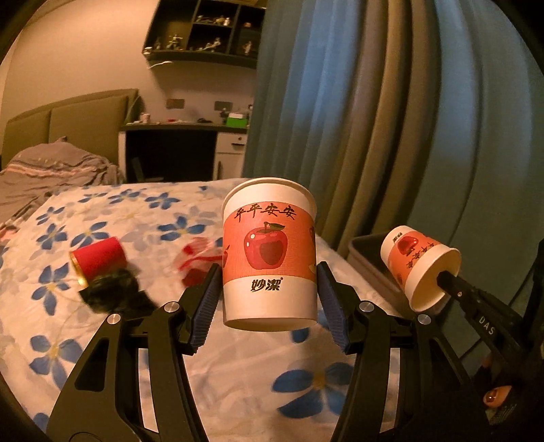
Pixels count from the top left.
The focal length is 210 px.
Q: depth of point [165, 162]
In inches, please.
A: 58.0 inches.
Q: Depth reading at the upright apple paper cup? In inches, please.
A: 4.0 inches.
